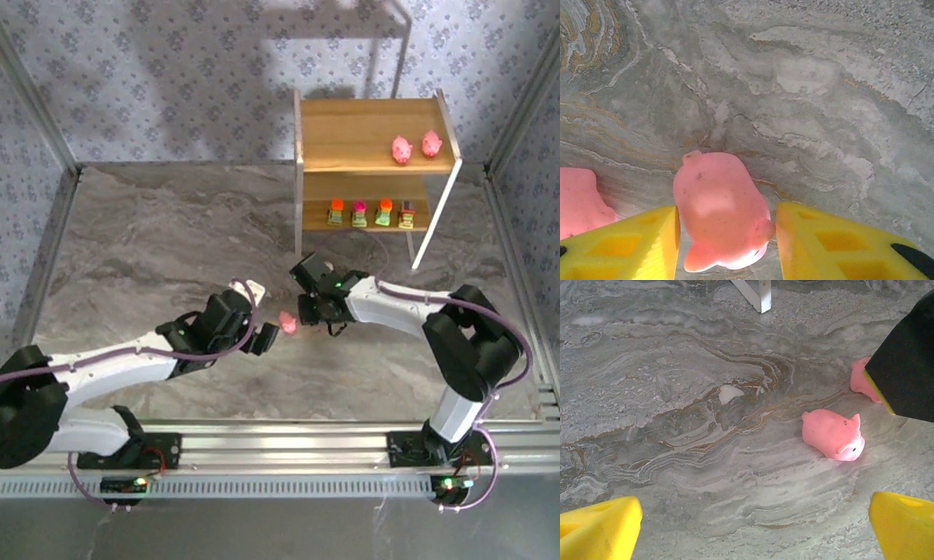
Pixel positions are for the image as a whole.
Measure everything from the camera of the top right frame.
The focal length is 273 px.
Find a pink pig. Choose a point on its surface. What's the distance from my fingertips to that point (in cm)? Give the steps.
Where the fingertips would meet: at (728, 216), depth ~ 9.3 cm
Pink pig: at (718, 210), depth ~ 8.7 cm
Ahead = object depth - fingertip depth = 8.7 - 9.3 = -0.6 cm
Right of the fingertips ~ -0.3 cm
Down from the fingertips ~ -0.5 cm
Distance = sqrt(ahead**2 + right**2 + down**2) = sqrt((-0.6)**2 + (-0.3)**2 + (-0.5)**2) = 0.8 cm
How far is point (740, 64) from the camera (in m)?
0.112
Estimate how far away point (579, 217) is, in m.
0.097
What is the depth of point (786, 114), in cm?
11.2
